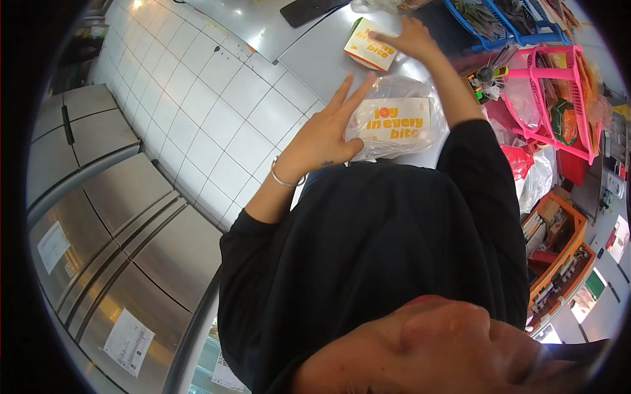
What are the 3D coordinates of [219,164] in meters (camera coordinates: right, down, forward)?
(-0.956, -0.250, 1.419)

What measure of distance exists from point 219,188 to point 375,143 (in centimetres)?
154.5

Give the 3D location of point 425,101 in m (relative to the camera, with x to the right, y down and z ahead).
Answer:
(0.206, -0.221, 0.402)

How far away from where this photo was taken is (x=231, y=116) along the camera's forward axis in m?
1.267

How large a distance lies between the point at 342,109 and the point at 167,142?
1.917 m

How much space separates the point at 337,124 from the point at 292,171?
0.287ft

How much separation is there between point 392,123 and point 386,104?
4.6cm

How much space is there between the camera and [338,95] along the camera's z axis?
0.283 metres

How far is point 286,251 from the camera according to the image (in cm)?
19.7

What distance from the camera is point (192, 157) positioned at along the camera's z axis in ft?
4.542

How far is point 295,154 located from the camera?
256 mm

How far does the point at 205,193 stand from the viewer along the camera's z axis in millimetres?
1500

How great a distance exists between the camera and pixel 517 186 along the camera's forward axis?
0.534 meters

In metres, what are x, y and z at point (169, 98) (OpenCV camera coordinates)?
(-1.526, -0.882, 1.172)

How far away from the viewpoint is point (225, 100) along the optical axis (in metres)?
1.201

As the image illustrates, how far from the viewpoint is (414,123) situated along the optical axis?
422 mm
